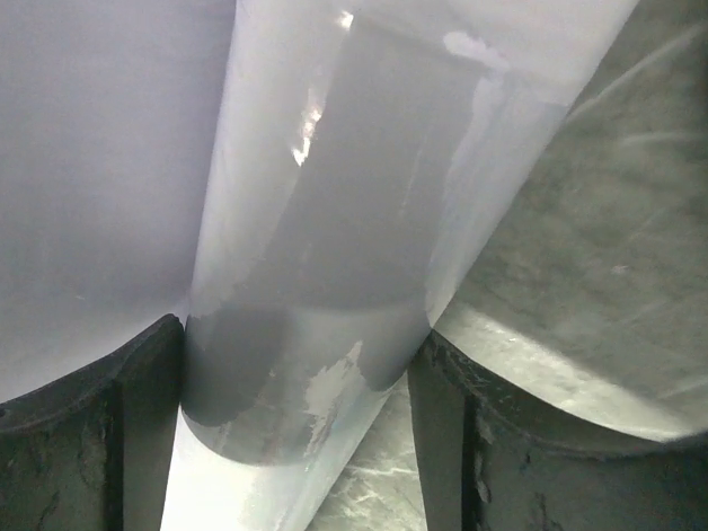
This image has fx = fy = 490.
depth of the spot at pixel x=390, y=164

~7.5 cm.

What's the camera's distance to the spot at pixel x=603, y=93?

~12.7 cm.

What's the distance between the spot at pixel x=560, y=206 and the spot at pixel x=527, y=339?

~4.4 cm.

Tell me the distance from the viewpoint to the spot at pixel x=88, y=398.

~8.0 cm.

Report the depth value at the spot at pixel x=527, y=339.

~15.8 cm.

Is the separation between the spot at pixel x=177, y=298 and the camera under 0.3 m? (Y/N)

Y.

